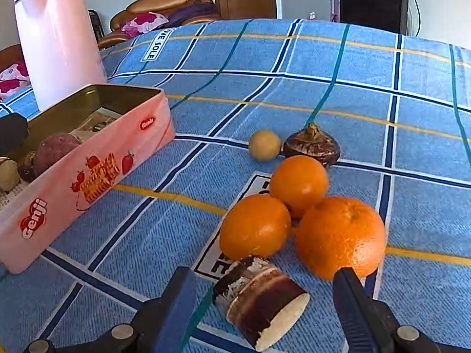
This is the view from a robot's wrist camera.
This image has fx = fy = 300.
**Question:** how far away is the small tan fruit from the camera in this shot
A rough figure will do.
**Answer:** I'd estimate 23 cm.

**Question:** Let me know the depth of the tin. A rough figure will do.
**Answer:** Around 19 cm.

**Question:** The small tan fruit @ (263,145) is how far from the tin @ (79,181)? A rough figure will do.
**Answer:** Close to 14 cm.

